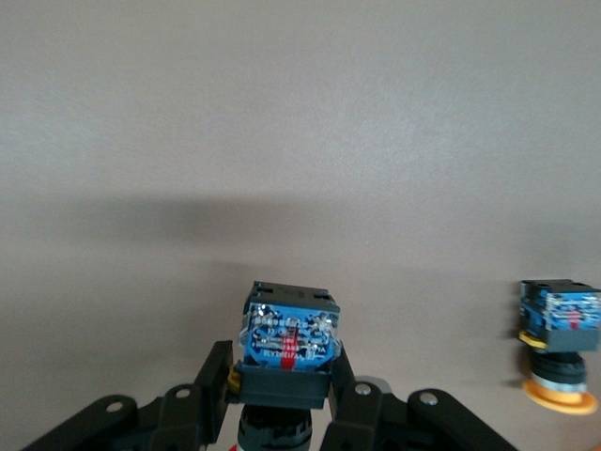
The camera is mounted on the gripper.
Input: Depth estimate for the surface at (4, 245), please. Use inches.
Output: 9.5
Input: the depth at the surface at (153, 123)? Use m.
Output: 0.227
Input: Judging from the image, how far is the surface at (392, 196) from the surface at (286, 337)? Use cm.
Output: 12.9
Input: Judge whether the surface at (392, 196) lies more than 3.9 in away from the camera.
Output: yes
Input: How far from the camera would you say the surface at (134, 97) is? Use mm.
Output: 225
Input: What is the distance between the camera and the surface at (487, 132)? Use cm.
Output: 22.4
